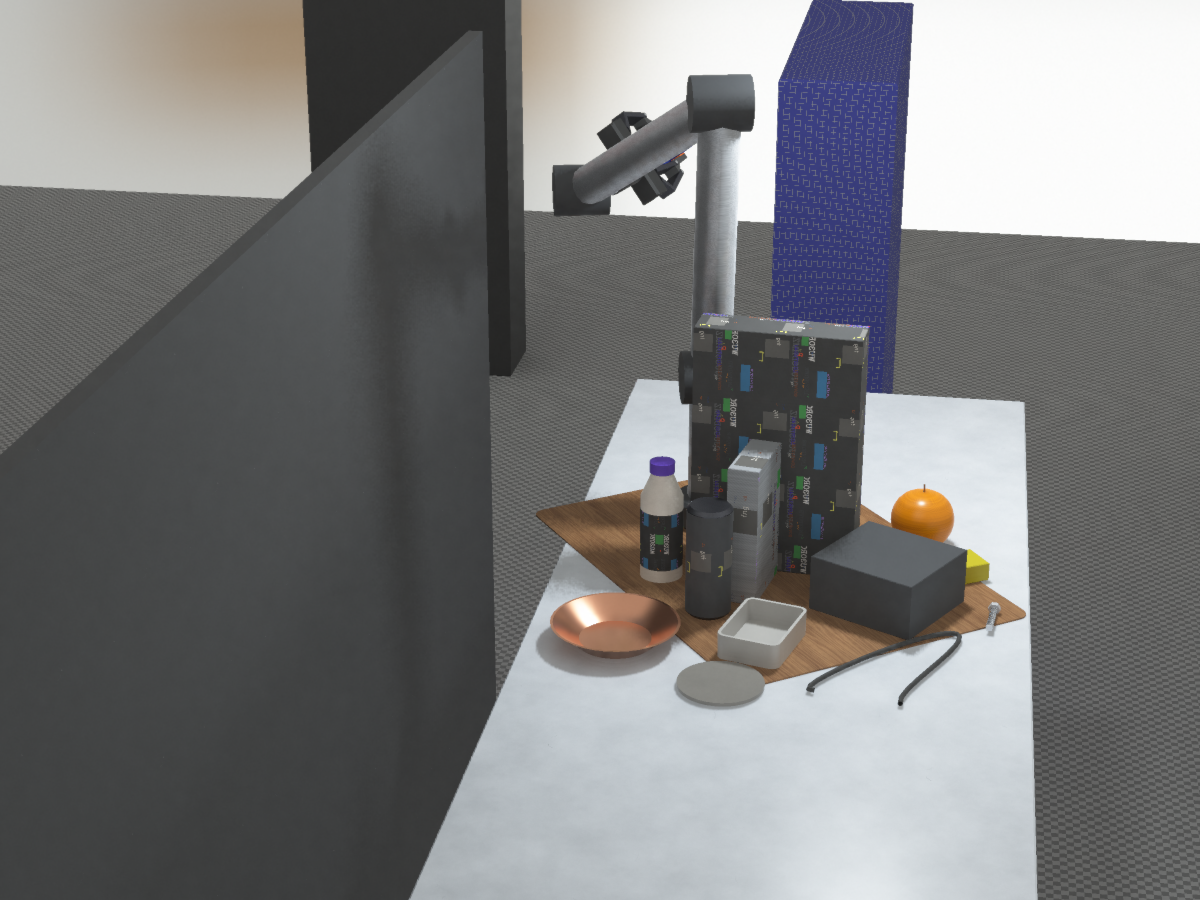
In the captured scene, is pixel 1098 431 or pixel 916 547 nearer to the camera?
pixel 916 547

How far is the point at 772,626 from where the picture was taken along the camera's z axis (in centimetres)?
246.6

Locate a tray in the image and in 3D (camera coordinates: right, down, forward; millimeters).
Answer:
(761,633), at (181, 206, 2450)

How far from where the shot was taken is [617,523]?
2.734 meters

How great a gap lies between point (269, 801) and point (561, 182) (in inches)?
35.65

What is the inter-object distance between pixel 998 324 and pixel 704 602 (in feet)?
12.519

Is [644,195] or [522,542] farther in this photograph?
[522,542]

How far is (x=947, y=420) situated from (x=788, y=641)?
2.504 feet

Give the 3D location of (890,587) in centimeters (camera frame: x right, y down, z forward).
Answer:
(32.4, 15.3, 243.2)

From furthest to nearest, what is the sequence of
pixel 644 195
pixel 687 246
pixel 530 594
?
pixel 687 246
pixel 530 594
pixel 644 195

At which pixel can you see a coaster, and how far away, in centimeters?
(720, 683), 234.0 centimeters

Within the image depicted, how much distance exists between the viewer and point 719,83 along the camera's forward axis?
8.124ft

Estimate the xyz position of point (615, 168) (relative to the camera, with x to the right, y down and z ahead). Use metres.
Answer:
(0.019, -0.346, 2.681)

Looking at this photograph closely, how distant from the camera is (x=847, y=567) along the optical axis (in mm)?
2462

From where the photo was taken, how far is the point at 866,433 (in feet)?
9.897

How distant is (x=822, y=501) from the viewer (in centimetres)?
255.7

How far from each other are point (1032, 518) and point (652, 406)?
2.010 m

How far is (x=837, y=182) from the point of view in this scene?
11.309 ft

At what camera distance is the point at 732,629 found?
7.988 ft
